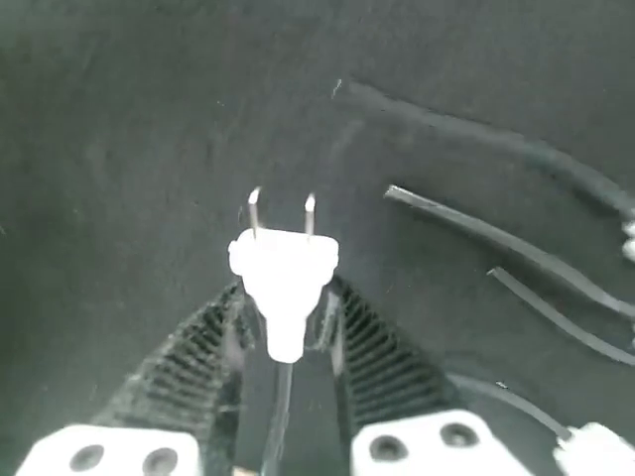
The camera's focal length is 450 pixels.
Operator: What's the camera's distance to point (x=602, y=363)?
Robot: I'd say 202 mm.
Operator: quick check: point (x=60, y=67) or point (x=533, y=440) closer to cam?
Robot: Going with point (x=60, y=67).
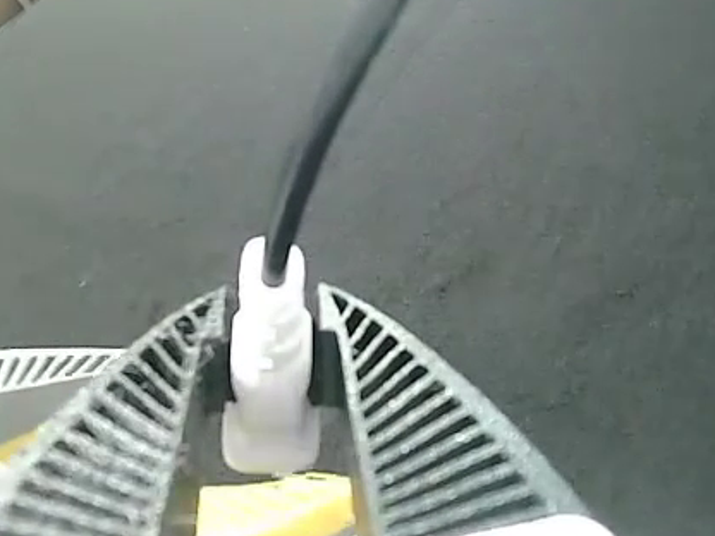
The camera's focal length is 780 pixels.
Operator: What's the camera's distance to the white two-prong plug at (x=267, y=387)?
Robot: I'd say 121 mm.
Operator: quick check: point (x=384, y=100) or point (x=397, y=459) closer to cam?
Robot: Going with point (x=397, y=459).
